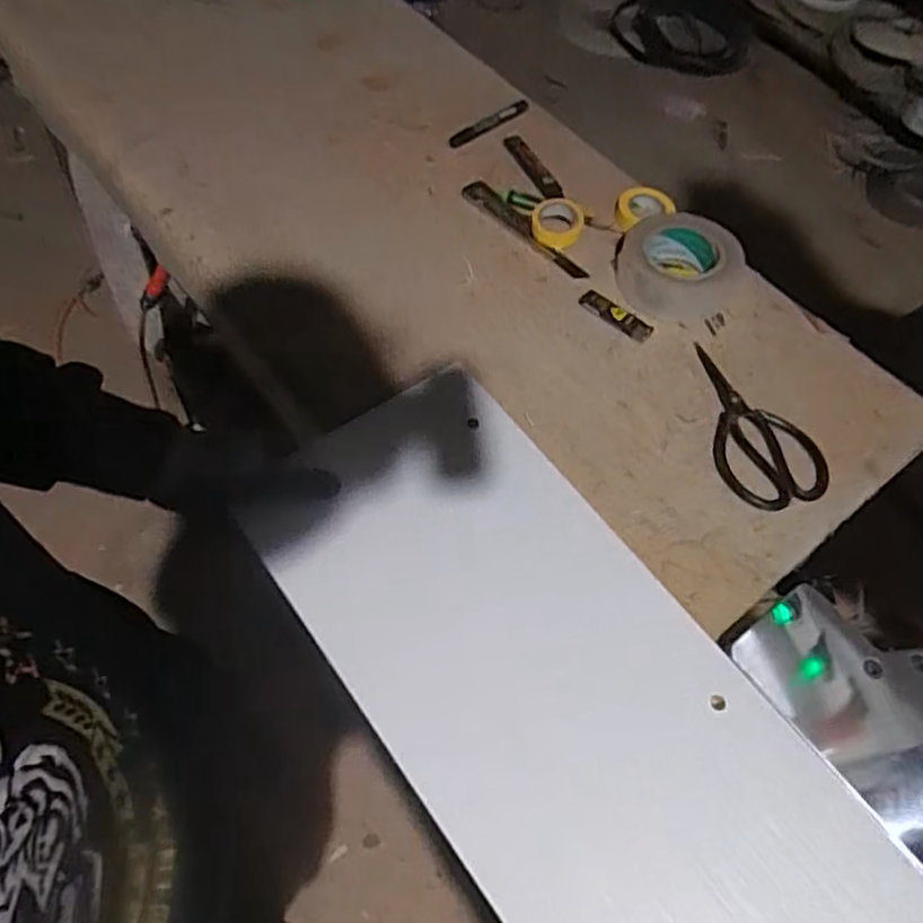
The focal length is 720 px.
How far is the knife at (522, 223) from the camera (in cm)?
82.4
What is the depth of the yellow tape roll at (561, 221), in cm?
81.4
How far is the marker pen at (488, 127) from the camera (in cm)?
91.8
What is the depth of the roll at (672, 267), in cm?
78.7
